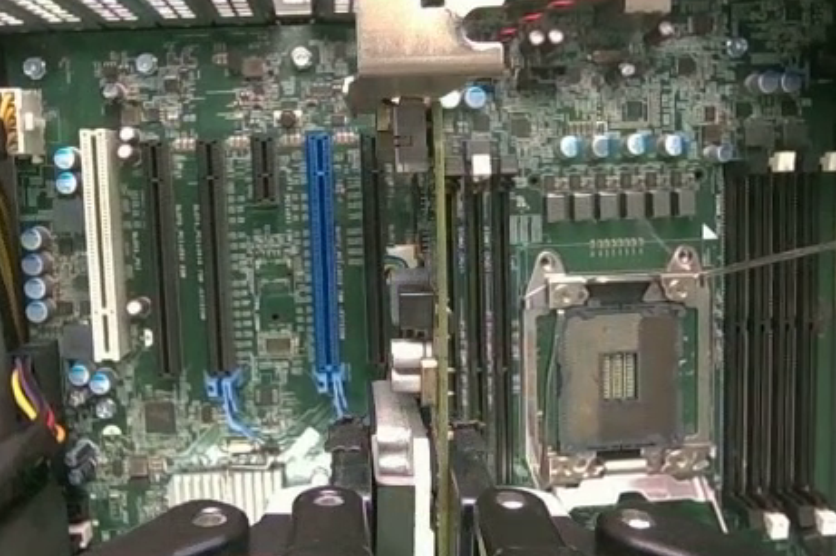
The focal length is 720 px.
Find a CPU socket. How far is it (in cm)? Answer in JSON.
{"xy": [617, 368], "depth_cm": 28.3}
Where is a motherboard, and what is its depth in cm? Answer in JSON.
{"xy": [238, 80], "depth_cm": 27.0}
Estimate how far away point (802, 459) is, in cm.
28.8
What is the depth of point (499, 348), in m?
0.28
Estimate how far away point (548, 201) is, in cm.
27.3
